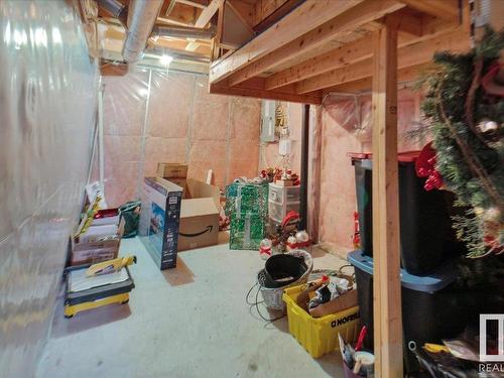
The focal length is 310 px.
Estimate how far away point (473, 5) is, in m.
1.278
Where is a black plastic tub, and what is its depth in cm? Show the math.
Location: (412, 217)
Edge pixels: (357, 154), (447, 259)
Span in the image = √((447 - 357)² + (259 - 154)²) = 138 px
Physical span ≈ 61.2 cm
Distance from the camera = focal length × physical span / span in the image = 310 × 61.2 / 138 = 137.5 cm
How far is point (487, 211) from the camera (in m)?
1.088
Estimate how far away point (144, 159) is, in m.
3.734
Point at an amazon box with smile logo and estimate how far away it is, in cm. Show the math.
Location: (199, 216)
Edge pixels: (194, 248), (203, 182)
Span in the image = √((203 - 194)² + (248 - 182)²) = 67 px
Physical span ≈ 62.2 cm
Distance from the camera = focal length × physical span / span in the image = 310 × 62.2 / 67 = 287.8 cm
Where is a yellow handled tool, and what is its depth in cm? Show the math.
Location: (110, 266)
Edge pixels: (86, 272), (135, 258)
Span in the image = √((135 - 86)² + (272 - 258)²) = 51 px
Physical span ≈ 32.9 cm
Distance from the camera = focal length × physical span / span in the image = 310 × 32.9 / 51 = 200.0 cm
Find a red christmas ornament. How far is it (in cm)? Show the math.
Location: (428, 168)
Edge pixels: (424, 146), (432, 189)
Span in the image = √((432 - 424)² + (189 - 146)²) = 44 px
Physical span ≈ 17.5 cm
Distance from the camera = focal length × physical span / span in the image = 310 × 17.5 / 44 = 123.3 cm
